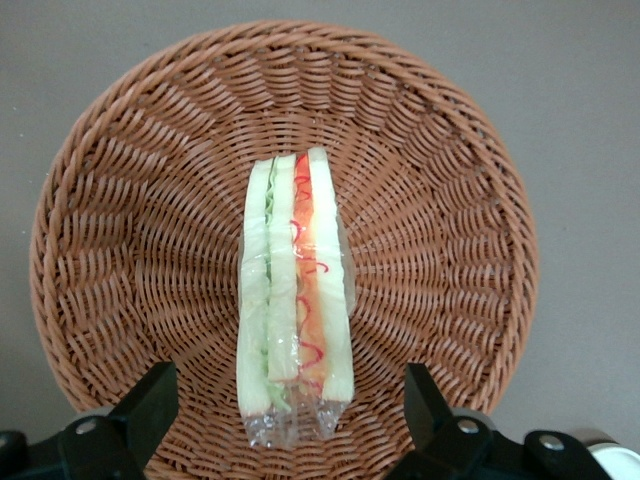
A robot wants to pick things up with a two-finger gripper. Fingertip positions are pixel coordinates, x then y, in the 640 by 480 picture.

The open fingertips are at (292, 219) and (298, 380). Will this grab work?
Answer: No

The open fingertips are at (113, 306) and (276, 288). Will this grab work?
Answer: No

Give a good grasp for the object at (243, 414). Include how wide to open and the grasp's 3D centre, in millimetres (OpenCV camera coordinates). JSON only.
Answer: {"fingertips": [[216, 285], [372, 270]], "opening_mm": 74, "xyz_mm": [-13, 15, 185]}

